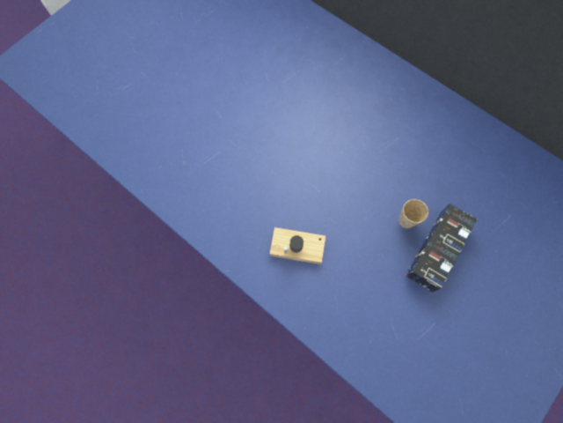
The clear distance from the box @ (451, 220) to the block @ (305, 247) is 21.6 centimeters.
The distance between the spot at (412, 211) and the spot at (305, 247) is 30.0 centimeters.
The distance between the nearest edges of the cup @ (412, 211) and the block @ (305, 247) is 20.0 centimeters.
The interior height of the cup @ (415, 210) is 7.8 centimeters.
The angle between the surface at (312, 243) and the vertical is 90°.
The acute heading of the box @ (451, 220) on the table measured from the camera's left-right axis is 57°.
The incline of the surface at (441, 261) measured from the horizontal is 0°.
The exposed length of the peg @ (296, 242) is 4.1 centimeters.
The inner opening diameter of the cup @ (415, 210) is 6.0 centimeters.
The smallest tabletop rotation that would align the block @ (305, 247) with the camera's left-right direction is 10°.
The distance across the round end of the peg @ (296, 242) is 3.5 centimeters.
